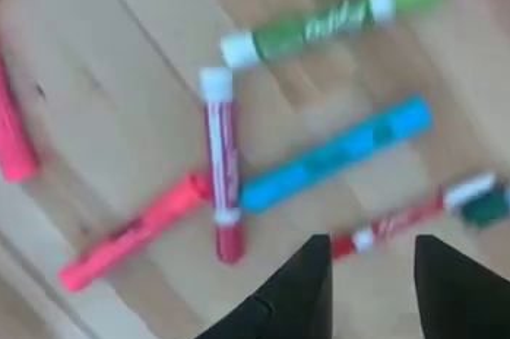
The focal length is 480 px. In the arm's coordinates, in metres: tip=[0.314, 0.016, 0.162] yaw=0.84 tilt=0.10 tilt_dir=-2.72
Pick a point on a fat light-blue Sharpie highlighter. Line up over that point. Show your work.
Fat light-blue Sharpie highlighter: pixel (399, 123)
Spot straight below the gripper: (372, 106)
Gap right in the picture ≈ 0.015 m
Gap up in the picture ≈ -0.006 m
Picture right, in the arm's axes = (cos(yaw), sin(yaw)) = (cos(0.84), sin(0.84)) = (0.667, 0.745)
Picture up, in the arm's axes = (-sin(yaw), cos(yaw)) = (-0.745, 0.667)
Move = gap right · picture right + gap up · picture up = 0.015 · (0.667, 0.745) + (-0.006) · (-0.745, 0.667) = (0.014, 0.007) m
Target = tip + move = (0.314, 0.016) + (0.014, 0.007) = (0.328, 0.023) m
Distance to move = √(0.014² + 0.007²) = 0.016 m
Lined up before moving (within 0.02 m)? 0.016 < 0.02, so yes
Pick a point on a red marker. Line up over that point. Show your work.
Red marker: pixel (181, 200)
Spot straight below the gripper: (372, 106)
Gap right in the picture ≈ -0.112 m
Gap up in the picture ≈ -0.056 m
Picture right, in the arm's axes = (cos(yaw), sin(yaw)) = (cos(0.84), sin(0.84)) = (0.667, 0.745)
Picture up, in the arm's axes = (-sin(yaw), cos(yaw)) = (-0.745, 0.667)
Move = gap right · picture right + gap up · picture up = -0.112 · (0.667, 0.745) + (-0.056) · (-0.745, 0.667) = (-0.033, -0.121) m
Target = tip + move = (0.314, 0.016) + (-0.033, -0.121) = (0.281, -0.105) m
Distance to move = √((-0.033)² + (-0.121)²) = 0.125 m
Lined up before moving (within 0.02 m)? 0.125 ≥ 0.02, so no
